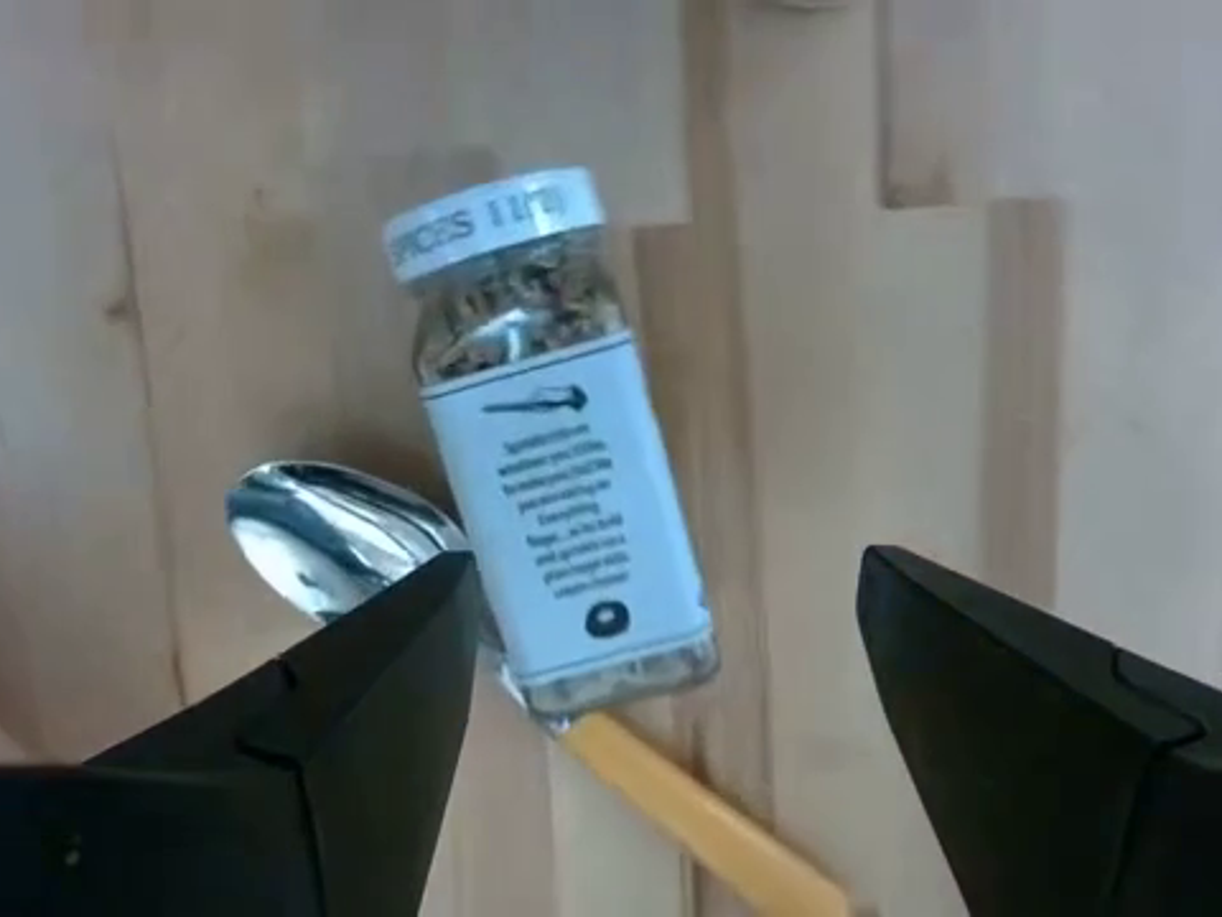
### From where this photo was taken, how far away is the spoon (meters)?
0.187 meters

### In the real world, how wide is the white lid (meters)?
0.011 meters

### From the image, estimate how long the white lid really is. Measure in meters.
0.041 meters

